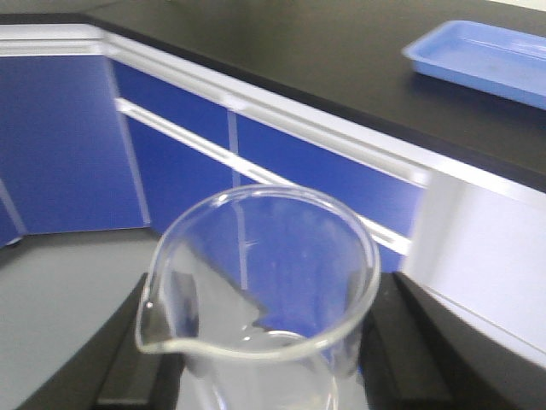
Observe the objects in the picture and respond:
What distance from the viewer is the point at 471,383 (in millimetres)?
71

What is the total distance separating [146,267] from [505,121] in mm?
1087

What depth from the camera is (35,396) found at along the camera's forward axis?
7.0 cm

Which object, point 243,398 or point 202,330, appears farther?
point 202,330

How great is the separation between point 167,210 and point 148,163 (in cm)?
15.3

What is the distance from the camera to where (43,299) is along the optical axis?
1.22 metres

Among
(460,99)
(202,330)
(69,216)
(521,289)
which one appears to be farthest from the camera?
(69,216)

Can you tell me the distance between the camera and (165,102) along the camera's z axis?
0.97 m

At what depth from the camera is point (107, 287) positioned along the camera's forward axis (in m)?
1.25

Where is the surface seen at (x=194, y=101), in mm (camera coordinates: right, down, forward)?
(-165, -190, 892)

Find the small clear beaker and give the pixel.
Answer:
(257, 281)

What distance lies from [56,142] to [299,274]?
3.898 feet

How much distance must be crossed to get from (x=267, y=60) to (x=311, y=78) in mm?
106

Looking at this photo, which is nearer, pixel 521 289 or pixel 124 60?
pixel 521 289

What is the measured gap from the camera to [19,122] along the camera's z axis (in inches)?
43.53

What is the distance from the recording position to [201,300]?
11.9 centimetres

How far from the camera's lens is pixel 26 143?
1.15 meters

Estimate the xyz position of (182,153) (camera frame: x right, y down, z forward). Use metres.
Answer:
(-0.217, -0.092, 1.020)
